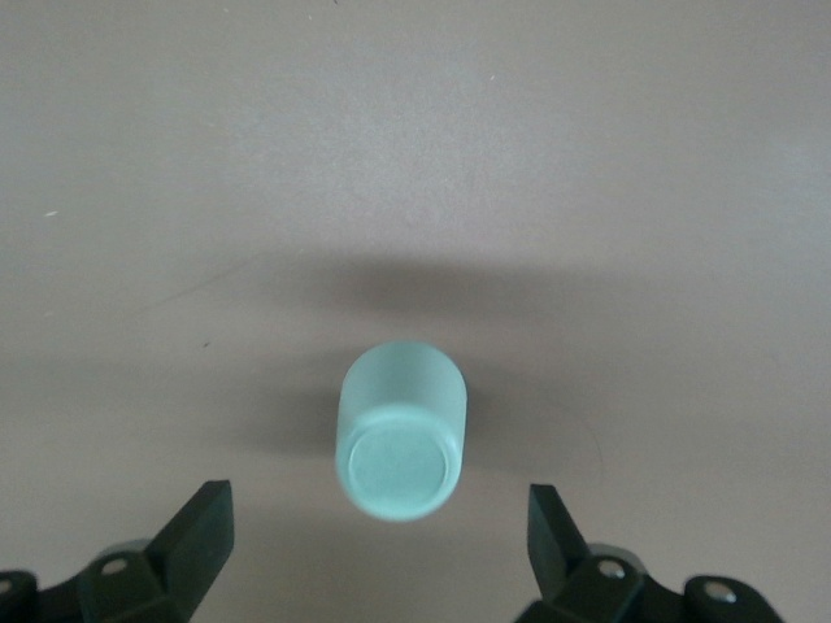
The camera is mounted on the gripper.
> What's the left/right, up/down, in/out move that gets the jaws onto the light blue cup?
To get to the light blue cup: 0.2 in to the right, 0.4 in up and 2.3 in forward.
